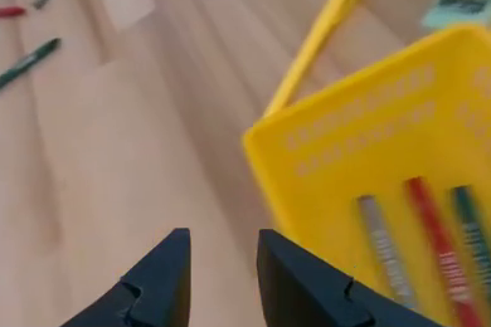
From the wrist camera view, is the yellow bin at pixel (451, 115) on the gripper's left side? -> no
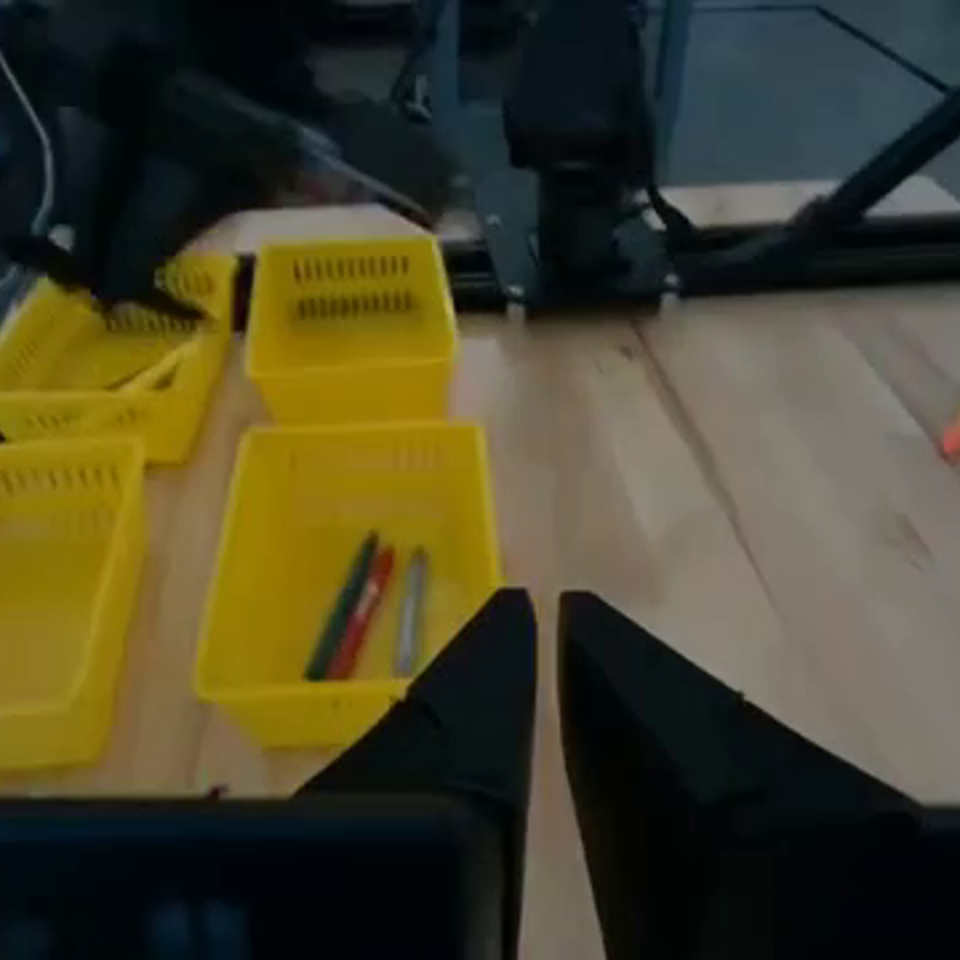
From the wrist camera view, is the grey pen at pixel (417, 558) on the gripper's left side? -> yes
